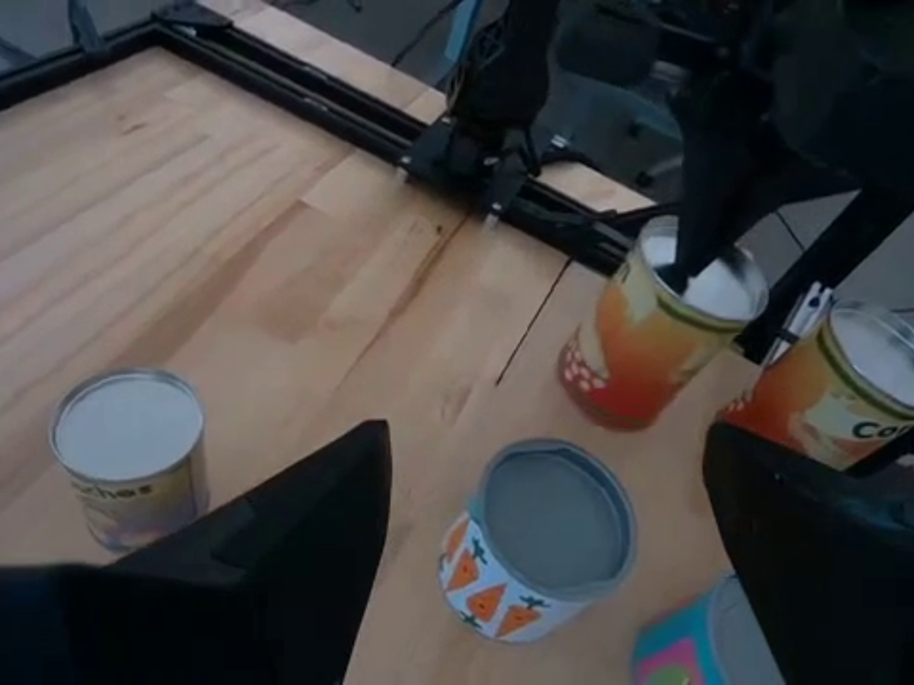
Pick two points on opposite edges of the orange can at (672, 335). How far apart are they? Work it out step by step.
Physical size ≈ 6.7 cm
Edge pixels: (604, 289), (710, 360)
Size in pixels = √((710 − 604)² + (360 − 289)²) = 128 px
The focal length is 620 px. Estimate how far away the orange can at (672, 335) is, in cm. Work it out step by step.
Distance = focal length × physical size / size in pixels = 620 × 6.7 / 128 = 32.5 cm
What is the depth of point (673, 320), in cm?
30.6
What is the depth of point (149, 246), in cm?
50.6
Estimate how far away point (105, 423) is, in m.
0.31
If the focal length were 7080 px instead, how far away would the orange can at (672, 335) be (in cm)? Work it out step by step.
Distance = focal length × physical size / size in pixels = 7080 × 6.7 / 128 = 370.6 cm
